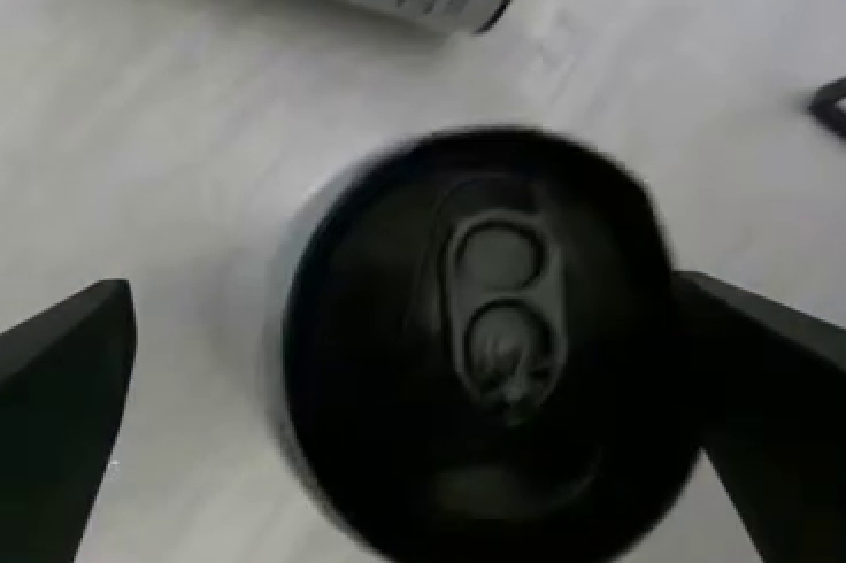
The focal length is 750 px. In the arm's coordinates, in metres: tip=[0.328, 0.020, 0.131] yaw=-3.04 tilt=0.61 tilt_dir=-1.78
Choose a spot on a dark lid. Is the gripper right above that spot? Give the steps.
Dark lid: at (493, 430)
Going straight down, the gripper lands at: (390, 324)
Gap right in the image: about 0.006 m
Gap up in the image: about -0.014 m
Image right, in the arm's axes = (cos(yaw), sin(yaw)) = (cos(-3.04), sin(-3.04)) = (-0.995, -0.101)
Image up, in the arm's axes = (-sin(yaw), cos(yaw)) = (0.101, -0.995)
Move = gap right * image right + gap up * image up = 0.006 * (-0.995, -0.101) + (-0.014) * (0.101, -0.995) = (-0.007, 0.013) m
New position = tip + move = (0.328, 0.020) + (-0.007, 0.013) = (0.321, 0.033) m
Length of the move = sqrt((-0.007)^2 + 0.013^2) = 0.015 m
Lined up (within 0.02 m)? 0.015 < 0.02, so yes
